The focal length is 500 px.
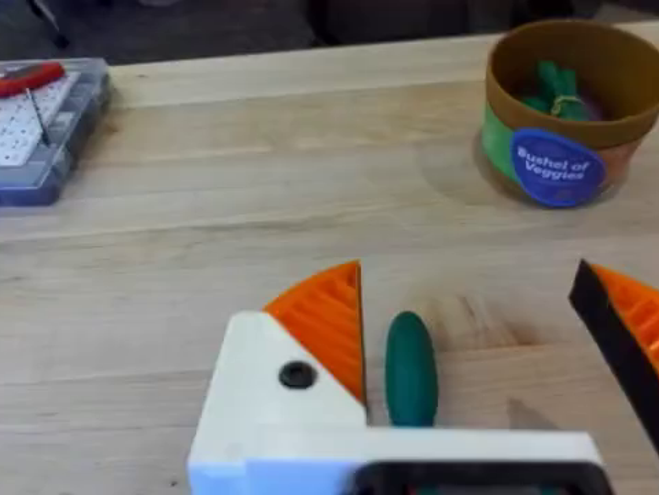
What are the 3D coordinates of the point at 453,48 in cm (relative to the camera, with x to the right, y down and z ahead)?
(9.8, -15.5, 38.9)

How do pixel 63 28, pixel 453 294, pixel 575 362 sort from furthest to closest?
pixel 63 28 → pixel 453 294 → pixel 575 362

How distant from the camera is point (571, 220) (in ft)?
1.24

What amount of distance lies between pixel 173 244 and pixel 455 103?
23.5 cm

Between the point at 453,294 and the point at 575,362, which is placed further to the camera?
the point at 453,294

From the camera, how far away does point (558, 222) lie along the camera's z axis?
37.8cm

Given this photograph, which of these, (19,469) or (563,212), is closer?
(19,469)

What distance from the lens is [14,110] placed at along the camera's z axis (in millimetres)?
382

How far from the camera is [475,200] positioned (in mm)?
378

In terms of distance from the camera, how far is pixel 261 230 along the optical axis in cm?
37.3

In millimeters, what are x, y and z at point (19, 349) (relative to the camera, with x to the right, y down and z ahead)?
(-220, 73, 365)

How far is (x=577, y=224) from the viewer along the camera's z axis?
1.240 feet

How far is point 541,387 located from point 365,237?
0.16 m

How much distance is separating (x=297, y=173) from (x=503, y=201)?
158 millimetres

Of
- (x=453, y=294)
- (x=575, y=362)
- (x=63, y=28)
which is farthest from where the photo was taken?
(x=63, y=28)

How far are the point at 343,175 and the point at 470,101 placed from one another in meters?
0.11

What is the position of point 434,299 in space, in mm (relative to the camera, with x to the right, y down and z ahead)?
(77, 38, 362)

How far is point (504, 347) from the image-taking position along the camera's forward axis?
0.33 meters

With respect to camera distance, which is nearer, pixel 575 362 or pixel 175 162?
pixel 575 362

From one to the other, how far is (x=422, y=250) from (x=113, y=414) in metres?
0.24

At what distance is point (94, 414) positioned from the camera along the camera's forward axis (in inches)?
13.23

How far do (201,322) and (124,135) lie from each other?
150 mm

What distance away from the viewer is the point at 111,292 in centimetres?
36.9
